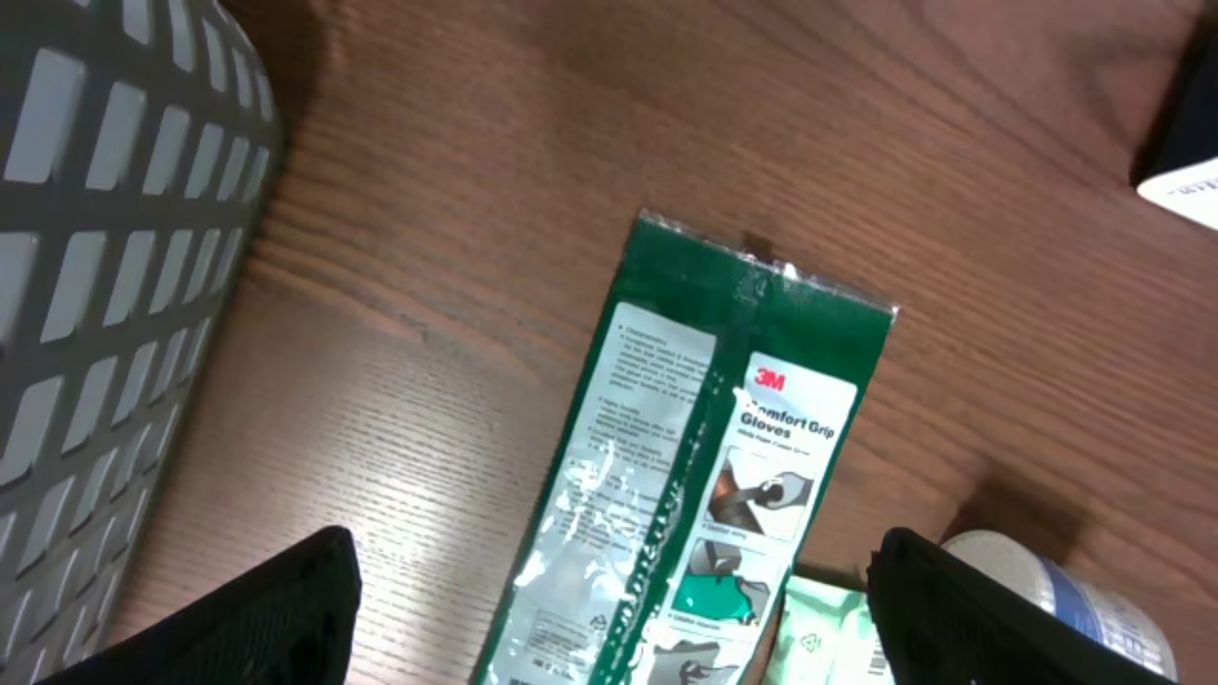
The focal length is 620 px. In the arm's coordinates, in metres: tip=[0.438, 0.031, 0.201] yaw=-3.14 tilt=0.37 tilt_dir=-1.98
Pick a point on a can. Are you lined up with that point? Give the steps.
Can: at (1093, 609)
Where the gripper would land: (545, 361)
Offset right in the picture ≈ 0.252 m
Offset up in the picture ≈ -0.110 m
Picture right, in the arm's axes = (cos(yaw), sin(yaw)) = (cos(-3.14), sin(-3.14)) = (-1.000, -0.002)
Picture up, in the arm's axes = (-sin(yaw), cos(yaw)) = (0.002, -1.000)
Move = offset right * picture right + offset up * picture up = 0.252 * (-1.000, -0.002) + (-0.110) * (0.002, -1.000) = (-0.252, 0.109) m
Target = tip + move = (0.438, 0.031) + (-0.252, 0.109) = (0.186, 0.140) m
Distance to move = sqrt((-0.252)^2 + 0.109^2) = 0.275 m
Lined up (within 0.02 m)? 0.275 >= 0.02, so no
